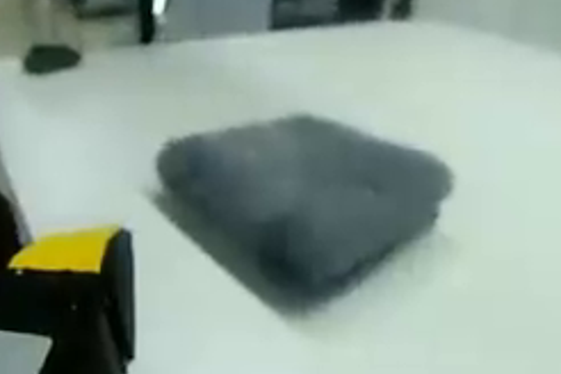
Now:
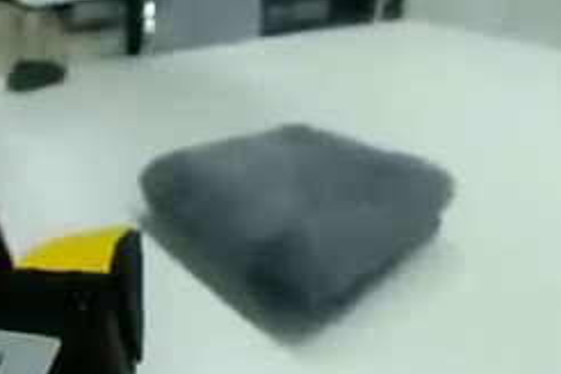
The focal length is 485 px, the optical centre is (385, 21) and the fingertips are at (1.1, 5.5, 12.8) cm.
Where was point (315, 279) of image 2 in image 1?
[318, 259]
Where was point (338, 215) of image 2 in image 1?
[341, 201]
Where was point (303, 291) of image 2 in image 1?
[306, 271]
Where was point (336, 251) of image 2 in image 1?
[337, 235]
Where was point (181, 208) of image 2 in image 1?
[192, 189]
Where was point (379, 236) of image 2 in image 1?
[379, 222]
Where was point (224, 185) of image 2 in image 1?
[234, 170]
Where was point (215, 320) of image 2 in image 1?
[223, 294]
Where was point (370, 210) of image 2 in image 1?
[372, 198]
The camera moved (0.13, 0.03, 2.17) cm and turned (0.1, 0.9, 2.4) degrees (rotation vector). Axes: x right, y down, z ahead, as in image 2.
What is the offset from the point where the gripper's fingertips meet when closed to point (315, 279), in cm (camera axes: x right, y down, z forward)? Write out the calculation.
In image 1: (318, 259)
Lens distortion: too large to triangulate
Depth by eye: about 25.1 cm
Right of the camera: about -4.0 cm
Down from the camera: about 15.0 cm
From the fingertips = (right, down, depth) - fingertips = (-4.0, 15.0, 25.1) - (1.1, 5.5, 12.8) = (-5.1, 9.5, 12.3) cm
Between the fingers? no
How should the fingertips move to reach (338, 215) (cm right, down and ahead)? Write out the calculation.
In image 1: (341, 201)
Lens distortion: too large to triangulate
Depth by eye: about 31.0 cm
Right of the camera: about -3.2 cm
Down from the camera: about 13.2 cm
From the fingertips = (right, down, depth) - fingertips = (-3.2, 13.2, 31.0) - (1.1, 5.5, 12.8) = (-4.3, 7.7, 18.2) cm
Between the fingers? no
